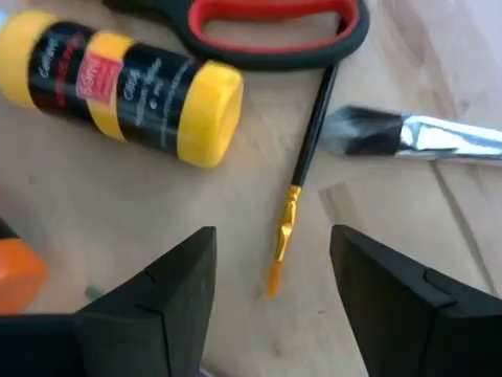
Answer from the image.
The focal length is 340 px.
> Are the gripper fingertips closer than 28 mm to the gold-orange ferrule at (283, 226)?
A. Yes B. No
A.
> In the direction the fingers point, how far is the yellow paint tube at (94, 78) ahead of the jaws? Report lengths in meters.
0.012 m
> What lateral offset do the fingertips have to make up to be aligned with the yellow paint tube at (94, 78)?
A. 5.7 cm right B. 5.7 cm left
B.
